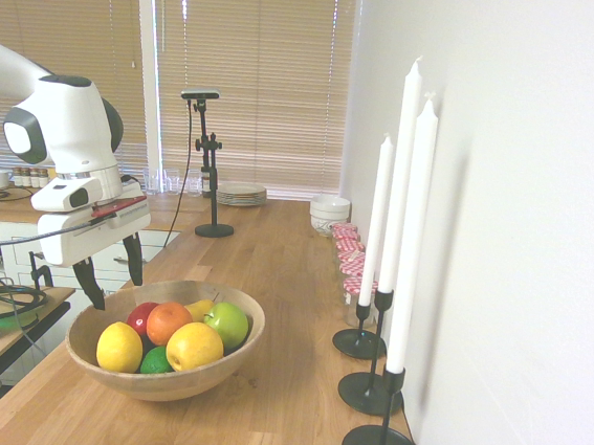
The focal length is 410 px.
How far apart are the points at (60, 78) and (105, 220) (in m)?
0.209
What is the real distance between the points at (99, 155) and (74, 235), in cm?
12.1
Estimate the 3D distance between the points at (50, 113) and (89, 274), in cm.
23.8
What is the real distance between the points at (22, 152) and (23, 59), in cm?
23.1
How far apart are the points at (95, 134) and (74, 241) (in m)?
0.157
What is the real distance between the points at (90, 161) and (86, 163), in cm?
0.7
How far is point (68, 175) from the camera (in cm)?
58.8
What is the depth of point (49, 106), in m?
0.557
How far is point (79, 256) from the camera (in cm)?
60.5
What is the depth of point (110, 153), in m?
0.617
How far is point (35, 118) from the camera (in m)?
0.581
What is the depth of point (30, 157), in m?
0.612
